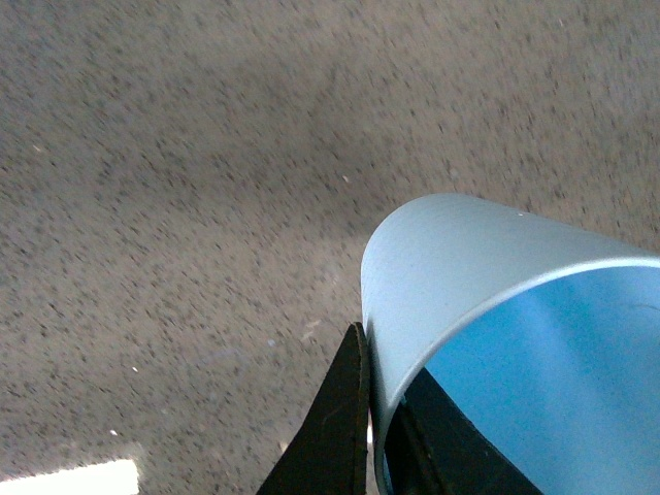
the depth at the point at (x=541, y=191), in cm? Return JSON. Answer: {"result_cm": 22.5}
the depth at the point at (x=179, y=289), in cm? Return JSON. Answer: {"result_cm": 21.0}
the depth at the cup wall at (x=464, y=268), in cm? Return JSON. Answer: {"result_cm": 7.9}
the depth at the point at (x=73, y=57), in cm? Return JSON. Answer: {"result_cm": 20.1}
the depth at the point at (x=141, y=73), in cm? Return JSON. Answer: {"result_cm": 20.5}
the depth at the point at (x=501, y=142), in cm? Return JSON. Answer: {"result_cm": 22.3}
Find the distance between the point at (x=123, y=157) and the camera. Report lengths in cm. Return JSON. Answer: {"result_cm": 20.5}
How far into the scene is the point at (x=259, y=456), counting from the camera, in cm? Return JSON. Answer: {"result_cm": 21.6}
